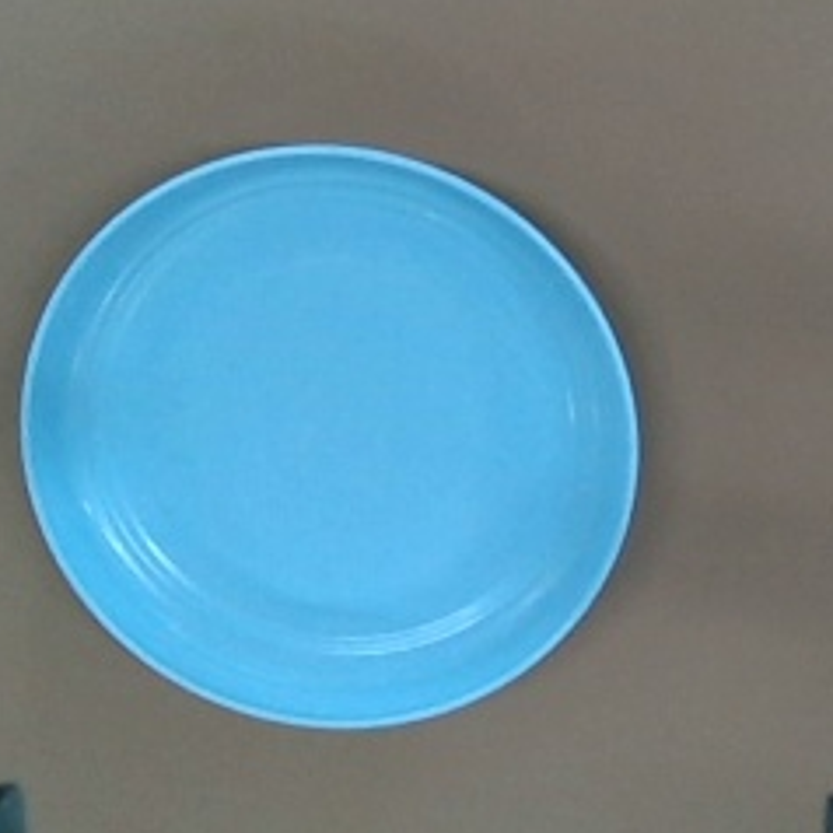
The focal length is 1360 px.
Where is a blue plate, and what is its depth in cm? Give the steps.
Location: (327, 407)
Edges: (22, 437), (635, 437)
Size in pixels = 635 - 22 = 613 px
Actual size ≈ 20.0 cm
Depth = focal length * actual size / size in pixels = 1360 * 20.0 / 613 = 44.4 cm
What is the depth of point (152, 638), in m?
0.464
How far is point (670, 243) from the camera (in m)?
0.438
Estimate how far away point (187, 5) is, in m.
0.422
